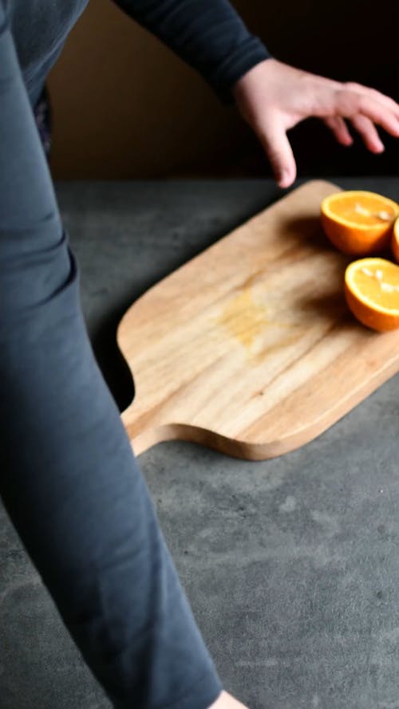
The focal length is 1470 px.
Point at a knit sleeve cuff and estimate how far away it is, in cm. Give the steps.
Location: (237, 67)
Opposite edges: (215, 92), (260, 41)
Apparent span = √((260 - 215)² + (92 - 41)²) = 68 px
Actual span ≈ 7.5 cm
Depth = focal length · actual span / apparent span = 1470 · 7.5 / 68 = 162.1 cm
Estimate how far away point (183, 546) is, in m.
1.387
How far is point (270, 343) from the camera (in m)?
1.553
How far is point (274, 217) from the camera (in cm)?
171.1
